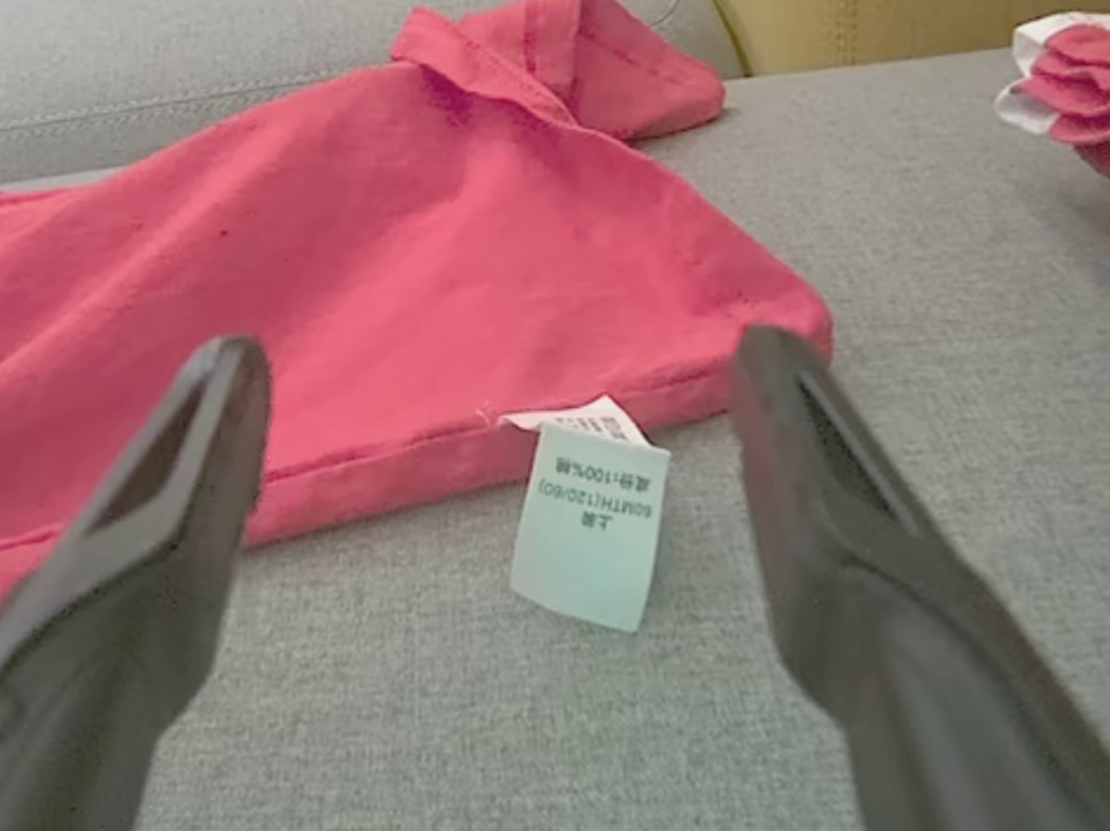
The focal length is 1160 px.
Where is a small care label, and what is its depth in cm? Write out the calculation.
Pixel: (592, 510)
Endpoints: (520, 514), (663, 517)
Size in pixels = sqrt((663 - 520)**2 + (517 - 514)**2) = 143 px
Real size ~ 2.6 cm
Distance from the camera = focal length * real size / size in pixels = 1160 * 2.6 / 143 = 21.1 cm
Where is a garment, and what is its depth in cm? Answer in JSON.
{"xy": [109, 327], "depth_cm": 26.5}
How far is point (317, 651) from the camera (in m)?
0.21
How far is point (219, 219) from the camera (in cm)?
29.0
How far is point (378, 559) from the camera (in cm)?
23.0
